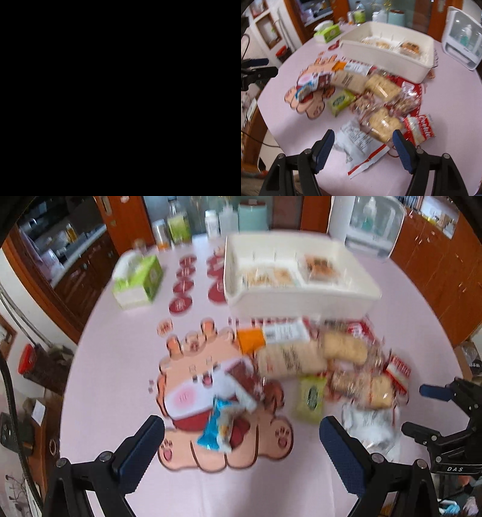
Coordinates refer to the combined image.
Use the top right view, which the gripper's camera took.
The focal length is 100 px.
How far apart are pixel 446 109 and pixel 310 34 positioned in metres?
1.687

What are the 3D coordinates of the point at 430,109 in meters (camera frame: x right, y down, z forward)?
(0.192, 0.029, 0.233)

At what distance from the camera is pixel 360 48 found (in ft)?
0.924

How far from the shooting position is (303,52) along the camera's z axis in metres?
0.473

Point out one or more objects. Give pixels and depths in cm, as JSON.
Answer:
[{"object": "white wrapper", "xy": [358, 139], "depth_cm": 17.4}, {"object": "red pack", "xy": [421, 129], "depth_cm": 18.9}]

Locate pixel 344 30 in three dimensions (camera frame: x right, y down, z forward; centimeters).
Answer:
(-11.0, -44.5, 55.2)

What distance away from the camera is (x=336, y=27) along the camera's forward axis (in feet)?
1.547

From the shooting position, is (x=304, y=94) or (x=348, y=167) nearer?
(x=348, y=167)

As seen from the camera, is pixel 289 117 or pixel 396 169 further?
pixel 289 117

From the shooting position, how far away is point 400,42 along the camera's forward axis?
1.315ft

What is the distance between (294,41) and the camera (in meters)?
1.119

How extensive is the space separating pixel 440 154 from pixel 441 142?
0.110 ft

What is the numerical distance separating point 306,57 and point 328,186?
0.538 metres

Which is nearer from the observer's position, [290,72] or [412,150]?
[412,150]

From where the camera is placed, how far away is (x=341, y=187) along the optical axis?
157 millimetres

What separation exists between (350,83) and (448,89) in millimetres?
342

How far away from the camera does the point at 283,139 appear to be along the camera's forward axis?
226mm

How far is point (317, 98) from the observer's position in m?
0.289
